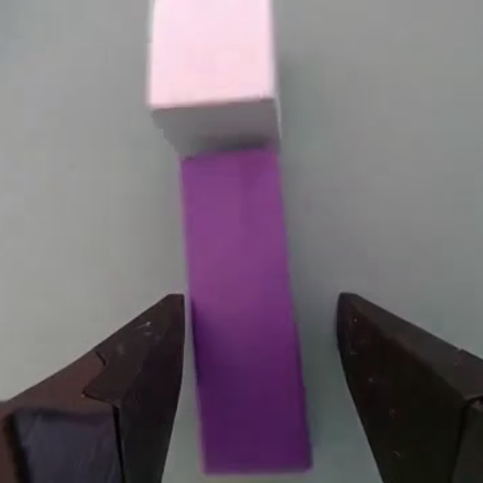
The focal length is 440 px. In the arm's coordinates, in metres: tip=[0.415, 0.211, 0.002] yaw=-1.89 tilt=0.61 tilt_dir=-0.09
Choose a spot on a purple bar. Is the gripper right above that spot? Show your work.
Purple bar: pixel (244, 336)
Spot straight below the gripper: (261, 321)
Error right in the picture ≈ -0.003 m
Error up in the picture ≈ -0.004 m
Picture right, in the arm's axes = (cos(yaw), sin(yaw)) = (cos(-1.89), sin(-1.89)) = (-0.314, -0.949)
Picture up, in the arm's axes = (-sin(yaw), cos(yaw)) = (0.949, -0.314)
Move = error right × picture right + error up × picture up = -0.003 × (-0.314, -0.949) + (-0.004) × (0.949, -0.314) = (-0.003, 0.004) m
Goal = tip + move = (0.415, 0.211) + (-0.003, 0.004) = (0.412, 0.215) m
Distance to move = √((-0.003)² + 0.004²) = 0.005 m
Lined up (within 0.02 m)? 0.005 < 0.02, so yes
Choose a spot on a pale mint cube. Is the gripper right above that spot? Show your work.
Pale mint cube: pixel (211, 67)
Spot straight below the gripper: (261, 321)
Error right in the picture ≈ -0.007 m
Error up in the picture ≈ 0.050 m
Picture right, in the arm's axes = (cos(yaw), sin(yaw)) = (cos(-1.89), sin(-1.89)) = (-0.314, -0.949)
Picture up, in the arm's axes = (-sin(yaw), cos(yaw)) = (0.949, -0.314)
Move = error right × picture right + error up × picture up = -0.007 × (-0.314, -0.949) + 0.050 × (0.949, -0.314) = (0.050, -0.009) m
Goal = tip + move = (0.415, 0.211) + (0.050, -0.009) = (0.465, 0.202) m
Distance to move = √(0.050² + (-0.009)²) = 0.051 m
Lined up (within 0.02 m)? 0.051 ≥ 0.02, so no
